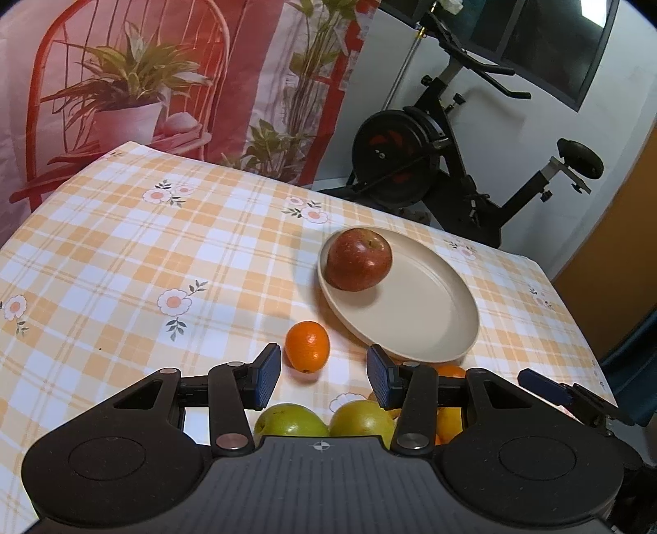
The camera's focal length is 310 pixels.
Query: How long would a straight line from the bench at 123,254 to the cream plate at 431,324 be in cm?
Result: approx. 33.1 centimetres
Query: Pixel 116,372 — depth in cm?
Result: approx. 18.3 centimetres
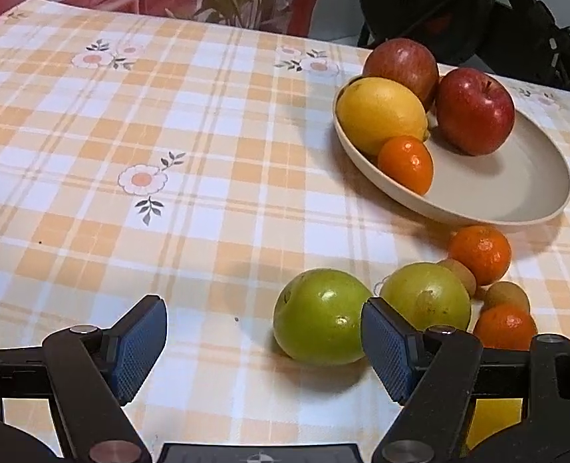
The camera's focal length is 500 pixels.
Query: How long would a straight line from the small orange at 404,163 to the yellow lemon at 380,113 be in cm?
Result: approx. 4.0 centimetres
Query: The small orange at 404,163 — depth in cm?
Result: approx. 30.2 centimetres
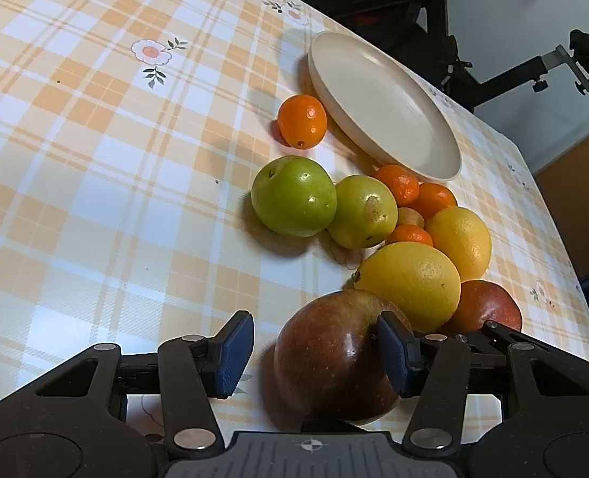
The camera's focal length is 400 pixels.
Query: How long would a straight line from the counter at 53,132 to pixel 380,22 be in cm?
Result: approx. 135.8 centimetres
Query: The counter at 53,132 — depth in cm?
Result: approx. 18.0 centimetres
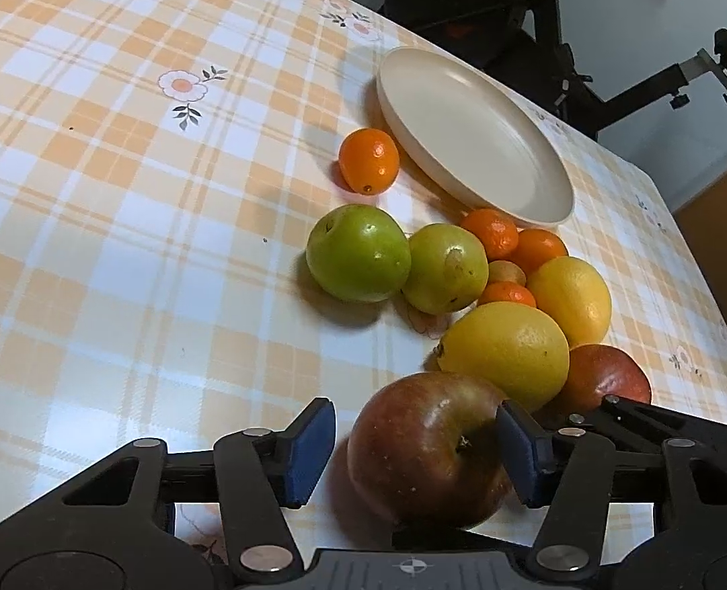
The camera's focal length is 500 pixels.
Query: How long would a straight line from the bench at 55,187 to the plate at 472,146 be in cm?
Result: approx. 31.1 centimetres
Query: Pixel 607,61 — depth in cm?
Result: approx. 129.4 centimetres
